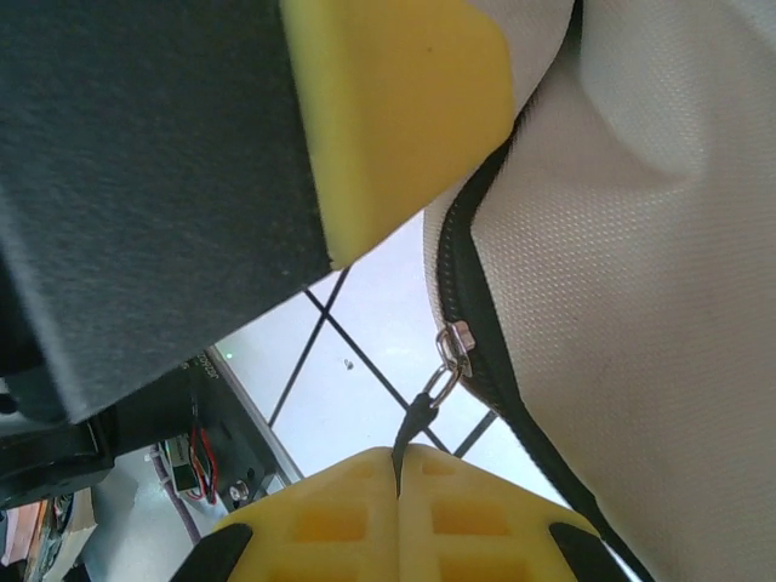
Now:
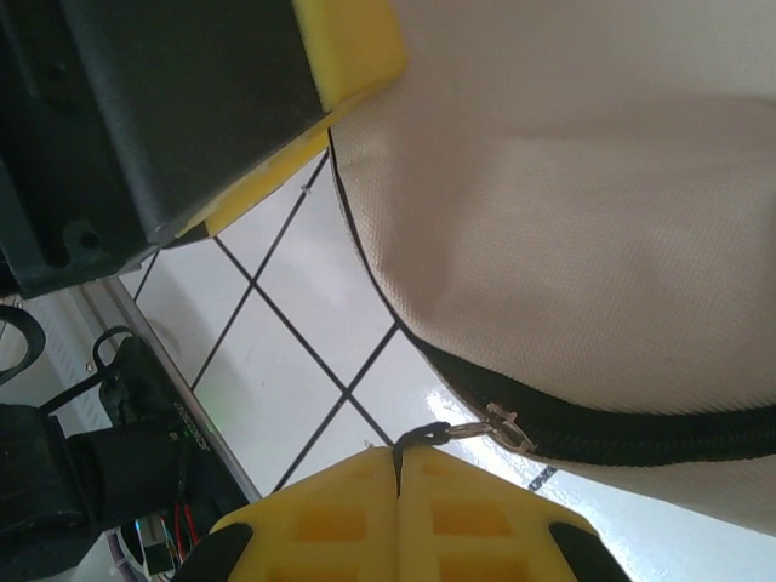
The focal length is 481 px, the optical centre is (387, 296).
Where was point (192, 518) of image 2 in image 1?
[207, 440]
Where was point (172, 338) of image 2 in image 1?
hidden
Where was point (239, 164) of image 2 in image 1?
moved
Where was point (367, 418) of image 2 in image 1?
[345, 337]
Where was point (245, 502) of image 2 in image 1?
[252, 425]
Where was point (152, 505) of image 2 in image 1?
[167, 430]
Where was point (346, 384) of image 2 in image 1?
[323, 304]
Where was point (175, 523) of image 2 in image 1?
[197, 445]
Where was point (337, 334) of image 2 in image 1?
hidden
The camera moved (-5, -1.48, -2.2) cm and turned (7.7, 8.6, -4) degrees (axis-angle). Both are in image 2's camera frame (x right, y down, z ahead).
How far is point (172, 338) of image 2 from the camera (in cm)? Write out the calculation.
In image 1: hidden, so can't triangulate
Depth ≈ 35.6 cm
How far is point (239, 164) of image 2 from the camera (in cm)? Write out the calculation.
In image 1: it moved, so can't triangulate
Depth ≈ 7.9 cm
